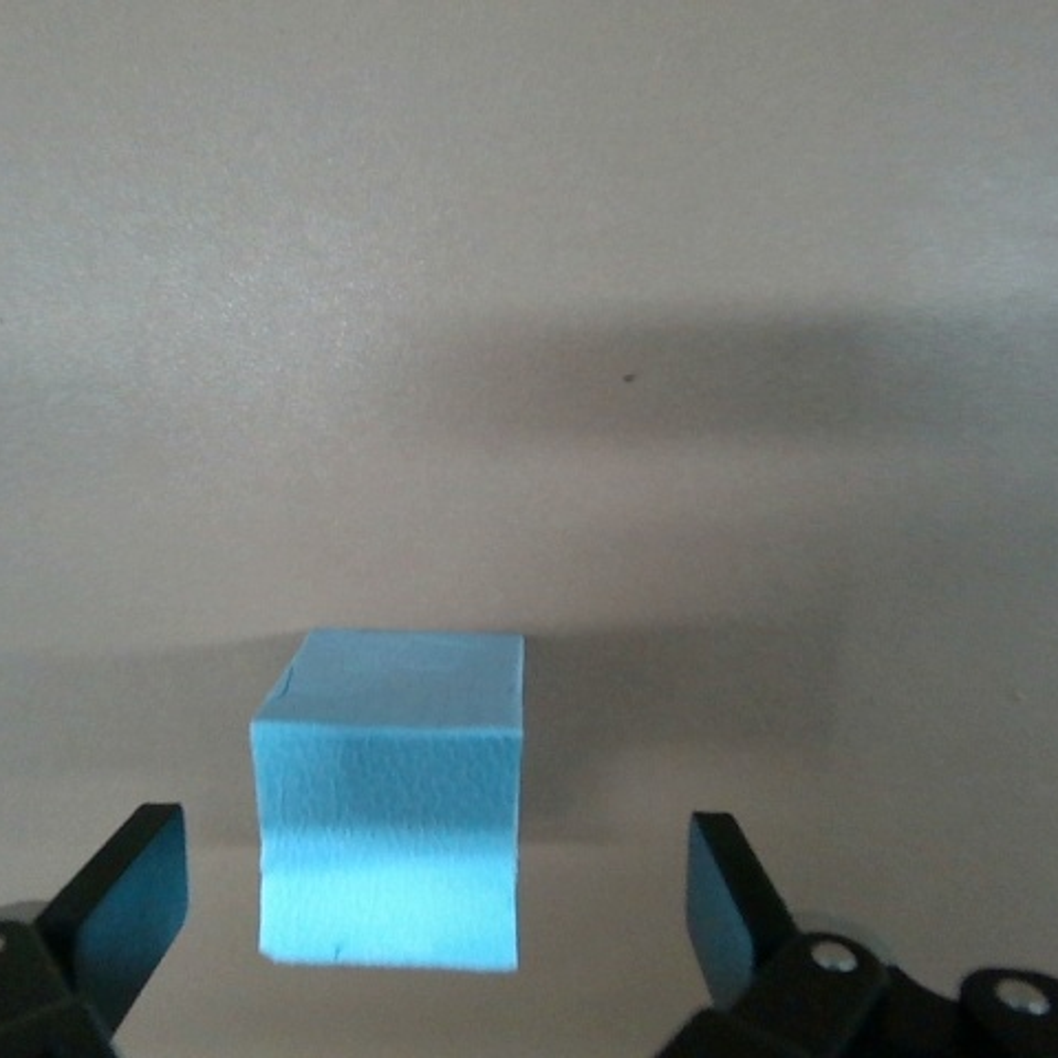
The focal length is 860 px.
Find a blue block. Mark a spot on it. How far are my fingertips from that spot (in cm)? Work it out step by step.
Where the fingertips would meet: at (438, 861), depth ≈ 16.4 cm
Blue block: at (389, 732), depth ≈ 17.6 cm
Ahead = object depth - fingertip depth = 17.6 - 16.4 = 1.2 cm
Right of the fingertips ≈ -1.1 cm
Down from the fingertips ≈ -2.2 cm
Distance = √(ahead² + right² + down²) = √(1.2² + (-1.1)² + (-2.2)²) = 2.7 cm
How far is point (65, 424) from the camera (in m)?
0.22
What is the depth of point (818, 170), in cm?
21.0
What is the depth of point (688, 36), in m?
0.20
